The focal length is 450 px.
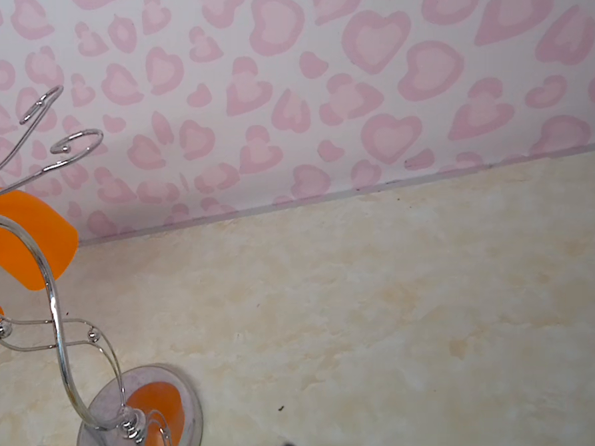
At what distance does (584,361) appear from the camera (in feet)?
1.55

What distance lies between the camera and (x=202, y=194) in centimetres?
73.2

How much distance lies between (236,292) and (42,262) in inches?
11.23

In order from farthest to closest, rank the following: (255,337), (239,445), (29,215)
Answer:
1. (255,337)
2. (239,445)
3. (29,215)

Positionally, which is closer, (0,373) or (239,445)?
(239,445)

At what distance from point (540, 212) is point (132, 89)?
0.52m

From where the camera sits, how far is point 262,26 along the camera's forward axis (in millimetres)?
577

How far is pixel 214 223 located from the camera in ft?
2.35

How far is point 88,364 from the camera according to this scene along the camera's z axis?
55.5 cm

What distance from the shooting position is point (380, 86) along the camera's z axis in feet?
2.07

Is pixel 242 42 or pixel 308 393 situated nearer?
pixel 308 393

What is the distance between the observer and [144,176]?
0.71 m

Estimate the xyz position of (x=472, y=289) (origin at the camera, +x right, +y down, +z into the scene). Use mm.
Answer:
(169, 65, 543)

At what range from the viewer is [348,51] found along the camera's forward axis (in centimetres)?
60.2

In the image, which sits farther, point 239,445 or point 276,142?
point 276,142

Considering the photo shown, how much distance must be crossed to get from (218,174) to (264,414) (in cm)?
35.9

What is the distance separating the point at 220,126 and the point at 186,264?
200mm

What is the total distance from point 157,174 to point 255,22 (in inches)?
10.71

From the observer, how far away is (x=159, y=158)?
2.257ft

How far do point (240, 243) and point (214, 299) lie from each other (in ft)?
0.33

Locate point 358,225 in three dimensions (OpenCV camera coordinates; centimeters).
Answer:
(7.1, 0.3, 64.6)

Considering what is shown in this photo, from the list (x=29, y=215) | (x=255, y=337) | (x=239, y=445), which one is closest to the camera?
(x=29, y=215)

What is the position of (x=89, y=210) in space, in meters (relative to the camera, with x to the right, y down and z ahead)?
(-0.375, -0.022, 0.751)
